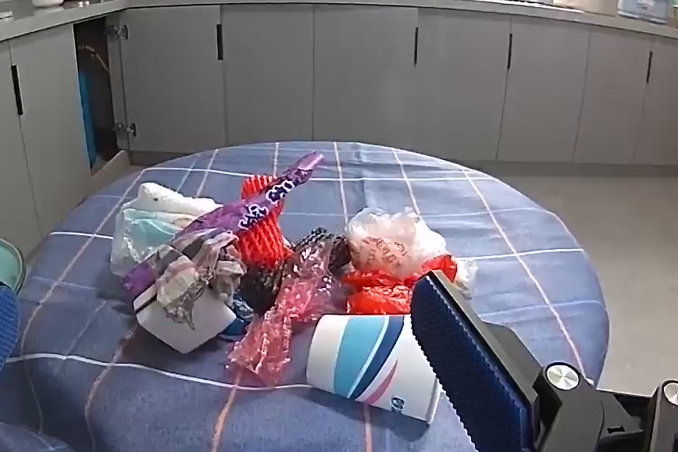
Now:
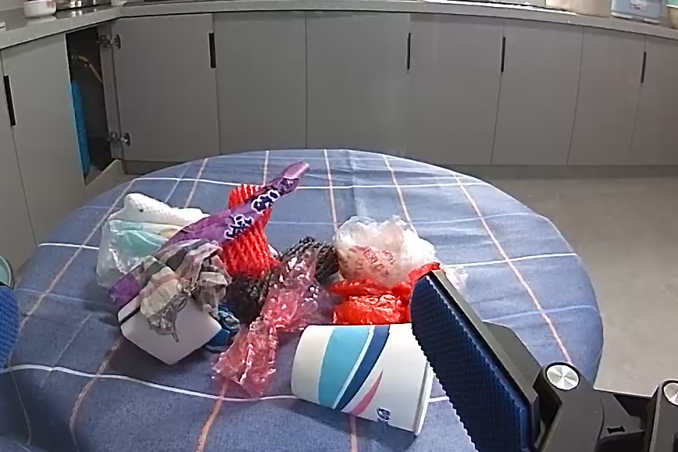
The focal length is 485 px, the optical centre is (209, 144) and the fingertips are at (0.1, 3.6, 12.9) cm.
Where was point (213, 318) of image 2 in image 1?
[228, 308]
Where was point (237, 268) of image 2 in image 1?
[251, 257]
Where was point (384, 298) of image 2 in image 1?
[397, 289]
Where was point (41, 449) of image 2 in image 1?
[54, 438]
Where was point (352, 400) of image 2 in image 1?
[367, 388]
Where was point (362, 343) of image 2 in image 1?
[377, 332]
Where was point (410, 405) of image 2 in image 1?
[424, 394]
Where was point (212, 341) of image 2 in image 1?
[227, 330]
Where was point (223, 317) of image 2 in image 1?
[238, 306]
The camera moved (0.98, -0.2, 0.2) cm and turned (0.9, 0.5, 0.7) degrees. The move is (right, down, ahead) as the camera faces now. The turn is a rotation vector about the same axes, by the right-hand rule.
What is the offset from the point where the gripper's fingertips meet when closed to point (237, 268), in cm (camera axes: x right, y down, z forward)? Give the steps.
Same point in image 1: (251, 257)
Lens distortion: too large to triangulate
Estimated depth ~ 38.8 cm
Right of the camera ~ 2.3 cm
Down from the camera ~ 10.2 cm
From the fingertips = (right, down, depth) - fingertips = (2.3, 10.2, 38.8) - (0.1, 3.6, 12.9) = (2.2, 6.6, 25.9) cm
Is that point where the fingertips would close? no
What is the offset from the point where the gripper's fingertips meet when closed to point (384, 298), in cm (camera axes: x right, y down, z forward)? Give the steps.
Same point in image 1: (397, 289)
Lens distortion: too large to triangulate
Estimated depth ~ 33.8 cm
Right of the camera ~ 13.4 cm
Down from the camera ~ 11.7 cm
From the fingertips = (right, down, depth) - fingertips = (13.4, 11.7, 33.8) - (0.1, 3.6, 12.9) = (13.3, 8.1, 20.9) cm
Is that point where the fingertips would close? no
